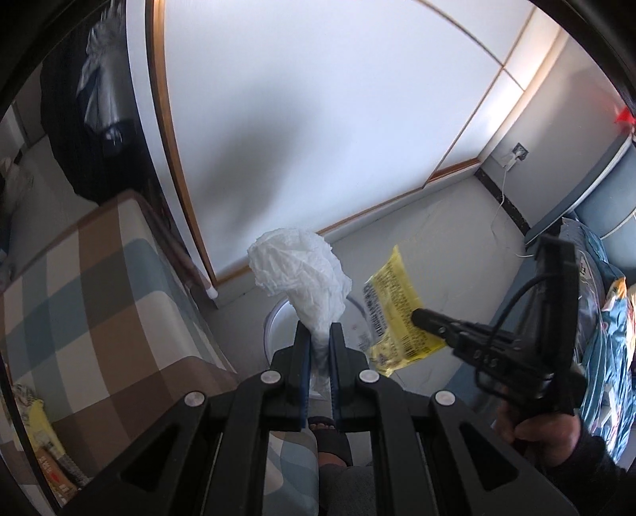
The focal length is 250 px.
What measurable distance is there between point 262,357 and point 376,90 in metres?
0.604

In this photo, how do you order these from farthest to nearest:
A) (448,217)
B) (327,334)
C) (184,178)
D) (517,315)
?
(448,217) → (517,315) → (184,178) → (327,334)

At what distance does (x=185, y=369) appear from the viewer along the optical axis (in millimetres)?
157

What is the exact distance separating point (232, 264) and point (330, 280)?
16.05 inches

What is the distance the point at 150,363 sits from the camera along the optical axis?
5.96 inches

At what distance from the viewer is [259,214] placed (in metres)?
0.397

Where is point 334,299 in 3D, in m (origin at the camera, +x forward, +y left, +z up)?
(0.112, -0.008, -0.013)

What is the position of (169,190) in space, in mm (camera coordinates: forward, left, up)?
(230, 166, 91)

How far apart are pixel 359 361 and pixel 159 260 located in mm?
229

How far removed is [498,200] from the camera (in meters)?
1.155

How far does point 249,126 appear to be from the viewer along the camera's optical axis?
0.232 meters

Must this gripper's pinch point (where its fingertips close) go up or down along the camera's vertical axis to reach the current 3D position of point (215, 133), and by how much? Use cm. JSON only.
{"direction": "up", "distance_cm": 18.0}

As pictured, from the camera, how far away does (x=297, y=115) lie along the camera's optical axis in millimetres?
259

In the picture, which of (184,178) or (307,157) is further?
(307,157)

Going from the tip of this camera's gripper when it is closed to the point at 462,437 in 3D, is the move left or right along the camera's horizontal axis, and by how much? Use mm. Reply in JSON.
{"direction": "right", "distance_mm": 39}

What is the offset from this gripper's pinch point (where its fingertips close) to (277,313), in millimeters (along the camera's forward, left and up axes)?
(260, 64, -35)

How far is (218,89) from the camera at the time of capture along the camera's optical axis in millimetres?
169

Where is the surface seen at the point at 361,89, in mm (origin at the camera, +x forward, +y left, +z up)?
(267, -61, 252)

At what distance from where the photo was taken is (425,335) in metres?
0.211

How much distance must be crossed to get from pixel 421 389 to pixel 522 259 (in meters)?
0.968

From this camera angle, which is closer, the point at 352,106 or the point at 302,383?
the point at 302,383

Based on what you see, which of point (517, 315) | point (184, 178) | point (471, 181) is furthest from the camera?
point (471, 181)

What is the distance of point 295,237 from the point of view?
113 millimetres

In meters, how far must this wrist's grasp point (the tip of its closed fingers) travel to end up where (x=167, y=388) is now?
0.129

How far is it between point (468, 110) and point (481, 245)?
0.646m

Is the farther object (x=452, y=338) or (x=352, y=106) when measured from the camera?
(x=352, y=106)

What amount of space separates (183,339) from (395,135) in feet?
1.598
